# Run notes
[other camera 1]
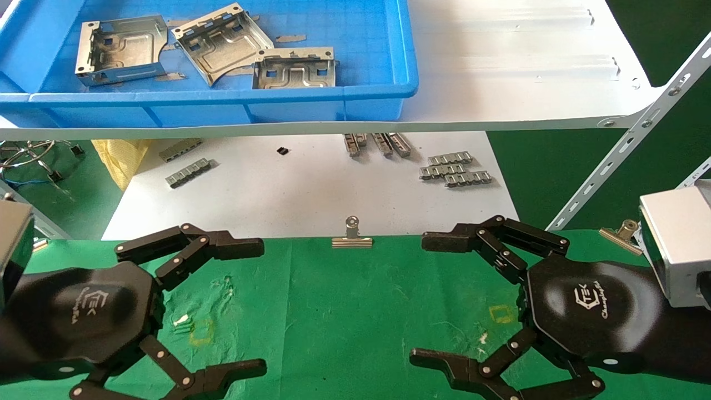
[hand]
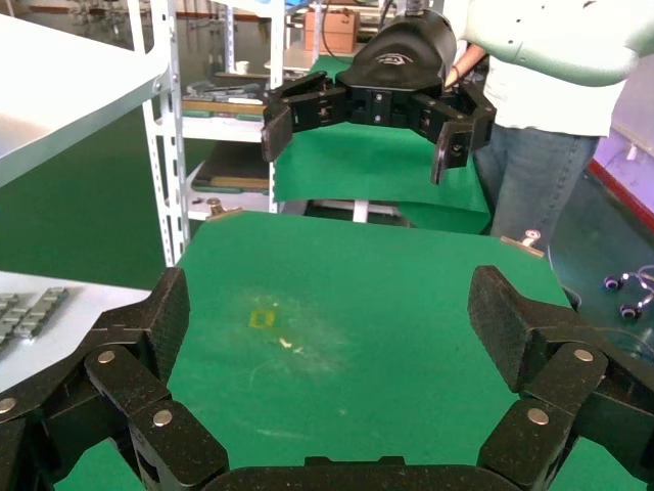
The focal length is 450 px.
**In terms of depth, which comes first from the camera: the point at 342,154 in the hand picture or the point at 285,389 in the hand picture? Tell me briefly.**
The point at 285,389 in the hand picture is in front.

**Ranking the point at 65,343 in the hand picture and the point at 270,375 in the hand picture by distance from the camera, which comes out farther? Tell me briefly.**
The farther one is the point at 65,343 in the hand picture.

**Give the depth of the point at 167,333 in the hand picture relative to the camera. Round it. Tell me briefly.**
The point at 167,333 in the hand picture sits about 5 inches away.

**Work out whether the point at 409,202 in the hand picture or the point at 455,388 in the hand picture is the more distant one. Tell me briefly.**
The point at 409,202 in the hand picture, by depth.

